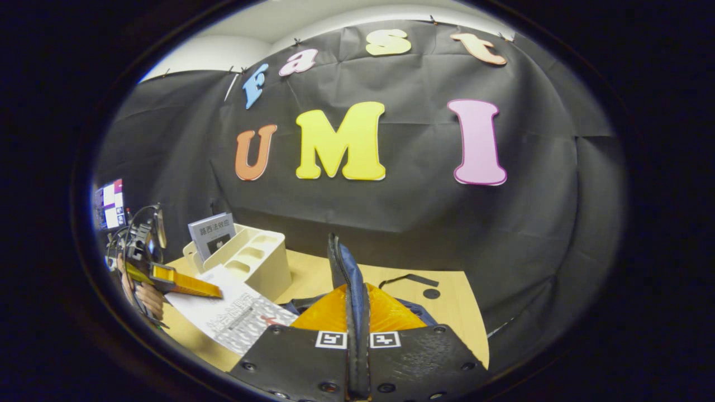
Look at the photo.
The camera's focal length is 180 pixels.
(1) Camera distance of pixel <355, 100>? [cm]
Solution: about 51.7 cm
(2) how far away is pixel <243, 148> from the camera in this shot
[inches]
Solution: about 30.2 in
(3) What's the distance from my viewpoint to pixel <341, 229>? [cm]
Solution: about 63.9 cm
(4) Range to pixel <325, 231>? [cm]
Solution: about 67.0 cm
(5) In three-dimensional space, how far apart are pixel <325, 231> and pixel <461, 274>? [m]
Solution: about 0.544 m
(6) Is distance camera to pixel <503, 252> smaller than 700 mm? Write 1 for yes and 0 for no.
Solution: 1
